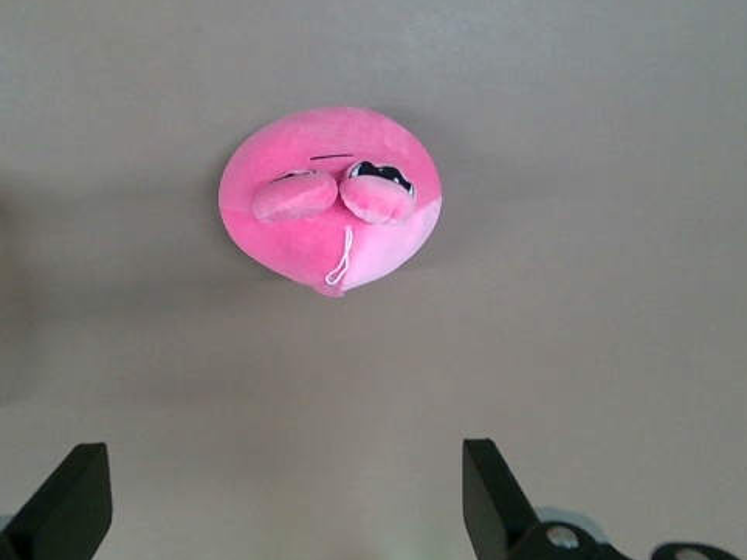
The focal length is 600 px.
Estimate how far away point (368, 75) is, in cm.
56.5
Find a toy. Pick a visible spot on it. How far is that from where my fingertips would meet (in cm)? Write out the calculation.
Where the fingertips would meet: at (286, 452), depth ≈ 16.4 cm
Toy: at (330, 196), depth ≈ 41.7 cm
Ahead = object depth − fingertip depth = 41.7 − 16.4 = 25.3 cm
Right of the fingertips ≈ 1.4 cm
Down from the fingertips ≈ -8.6 cm
Total distance = √(ahead² + right² + down²) = √(25.3² + 1.4² + (-8.6)²) = 26.8 cm
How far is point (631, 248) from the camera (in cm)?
60.1
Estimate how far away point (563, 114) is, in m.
0.571
